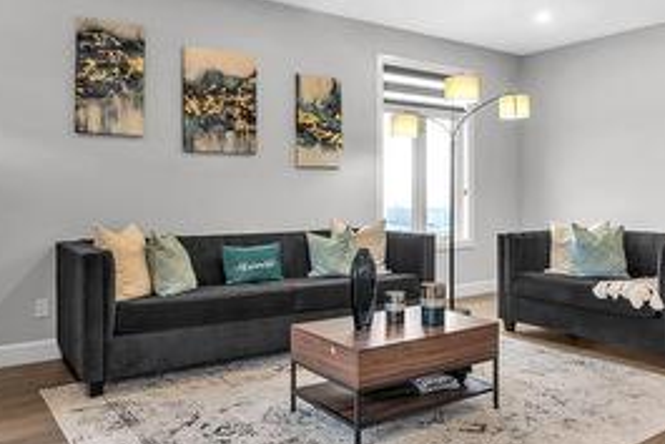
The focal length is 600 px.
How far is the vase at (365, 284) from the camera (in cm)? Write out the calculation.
Edges: (363, 248), (363, 330)
True span ~ 39.7 cm
Apparent span = 330 - 248 = 82 px
Depth = focal length * true span / apparent span = 600 * 39.7 / 82 = 290.5 cm
